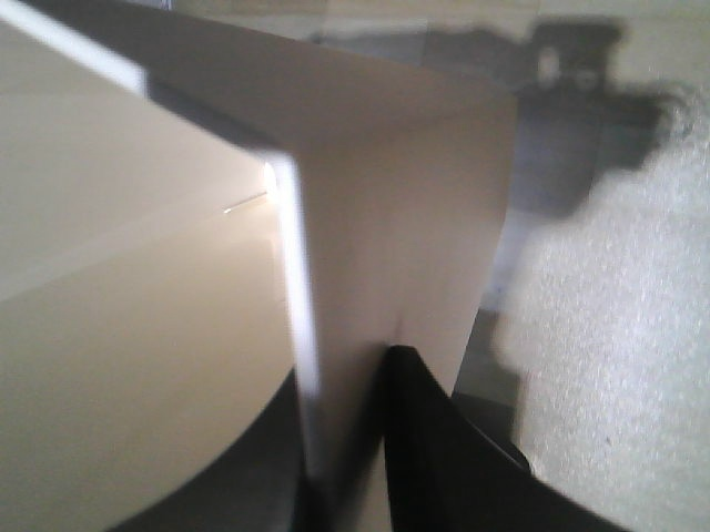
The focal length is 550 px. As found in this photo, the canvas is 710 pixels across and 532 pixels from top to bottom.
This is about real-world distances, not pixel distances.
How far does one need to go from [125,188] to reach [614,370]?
546 mm

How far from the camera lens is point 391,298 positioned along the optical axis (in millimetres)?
145

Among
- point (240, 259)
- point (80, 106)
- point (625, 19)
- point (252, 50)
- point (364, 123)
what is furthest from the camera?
point (625, 19)

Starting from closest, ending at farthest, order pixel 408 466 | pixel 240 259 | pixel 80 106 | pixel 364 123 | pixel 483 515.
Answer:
pixel 483 515
pixel 408 466
pixel 364 123
pixel 80 106
pixel 240 259

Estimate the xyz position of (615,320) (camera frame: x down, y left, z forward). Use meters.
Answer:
(0.082, -0.291, 0.626)

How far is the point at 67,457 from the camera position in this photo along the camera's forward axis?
25.3 cm

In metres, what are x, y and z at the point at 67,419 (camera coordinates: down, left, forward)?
(0.084, 0.142, 0.270)

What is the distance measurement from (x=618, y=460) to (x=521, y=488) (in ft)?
2.210

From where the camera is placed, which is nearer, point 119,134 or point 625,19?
point 119,134

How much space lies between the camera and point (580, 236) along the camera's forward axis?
630 millimetres

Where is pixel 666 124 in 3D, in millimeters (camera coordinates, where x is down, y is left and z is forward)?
(-130, -323, 581)

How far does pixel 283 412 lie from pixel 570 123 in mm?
617

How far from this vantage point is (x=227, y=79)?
11.8cm

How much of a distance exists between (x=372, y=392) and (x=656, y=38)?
606 mm

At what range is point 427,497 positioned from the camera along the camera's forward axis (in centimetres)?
6.6

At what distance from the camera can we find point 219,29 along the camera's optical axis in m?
0.167

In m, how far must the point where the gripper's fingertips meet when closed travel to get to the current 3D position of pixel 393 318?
0.032

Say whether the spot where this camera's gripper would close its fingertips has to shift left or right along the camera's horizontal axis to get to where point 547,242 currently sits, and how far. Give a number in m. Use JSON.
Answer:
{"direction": "right", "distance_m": 0.223}

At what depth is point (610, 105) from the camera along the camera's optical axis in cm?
60.2

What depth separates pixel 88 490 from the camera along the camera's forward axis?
245 mm

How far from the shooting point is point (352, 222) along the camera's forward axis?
0.112 m

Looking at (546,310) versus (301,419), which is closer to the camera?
(301,419)

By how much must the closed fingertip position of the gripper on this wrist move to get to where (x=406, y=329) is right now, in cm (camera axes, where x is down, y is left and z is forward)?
(-0.5, -1.5, 4.9)

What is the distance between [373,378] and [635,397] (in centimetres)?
61.0

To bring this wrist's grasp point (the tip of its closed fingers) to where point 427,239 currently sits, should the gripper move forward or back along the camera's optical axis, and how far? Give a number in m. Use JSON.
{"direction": "forward", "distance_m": 0.073}

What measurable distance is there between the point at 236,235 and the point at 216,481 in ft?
1.496

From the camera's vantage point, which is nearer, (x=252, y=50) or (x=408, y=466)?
(x=408, y=466)
